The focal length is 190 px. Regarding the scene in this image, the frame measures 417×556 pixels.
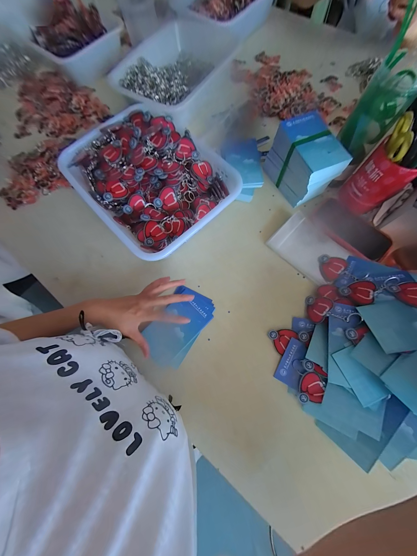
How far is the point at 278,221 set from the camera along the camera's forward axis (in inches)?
17.22

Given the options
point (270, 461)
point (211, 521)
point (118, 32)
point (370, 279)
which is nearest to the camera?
point (211, 521)

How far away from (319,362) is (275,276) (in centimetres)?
17.7

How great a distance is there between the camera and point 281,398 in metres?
0.327

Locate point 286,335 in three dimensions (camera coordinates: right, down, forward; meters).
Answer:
(0.149, 0.109, 0.355)

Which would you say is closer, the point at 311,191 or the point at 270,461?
the point at 270,461

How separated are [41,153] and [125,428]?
69.9 centimetres

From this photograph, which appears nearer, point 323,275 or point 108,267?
point 323,275

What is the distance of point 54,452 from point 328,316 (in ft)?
1.283

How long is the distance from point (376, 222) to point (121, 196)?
0.560 metres

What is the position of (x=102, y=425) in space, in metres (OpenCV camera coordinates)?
(-0.107, 0.149, 0.187)

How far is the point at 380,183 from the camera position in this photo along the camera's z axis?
1.161 ft

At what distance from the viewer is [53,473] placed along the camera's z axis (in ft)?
0.446

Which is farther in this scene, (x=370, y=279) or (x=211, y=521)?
(x=370, y=279)

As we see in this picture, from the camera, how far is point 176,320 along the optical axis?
0.324m

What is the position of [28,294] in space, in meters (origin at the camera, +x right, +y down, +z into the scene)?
(-0.738, 0.068, 0.759)

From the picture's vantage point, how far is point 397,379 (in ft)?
0.871

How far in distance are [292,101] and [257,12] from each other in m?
0.353

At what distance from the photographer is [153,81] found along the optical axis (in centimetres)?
48.5

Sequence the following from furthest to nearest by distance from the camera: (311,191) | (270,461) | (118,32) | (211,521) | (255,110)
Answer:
(118,32), (255,110), (311,191), (270,461), (211,521)

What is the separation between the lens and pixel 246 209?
0.438 m

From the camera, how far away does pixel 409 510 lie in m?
0.200

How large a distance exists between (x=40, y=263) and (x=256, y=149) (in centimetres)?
62.8
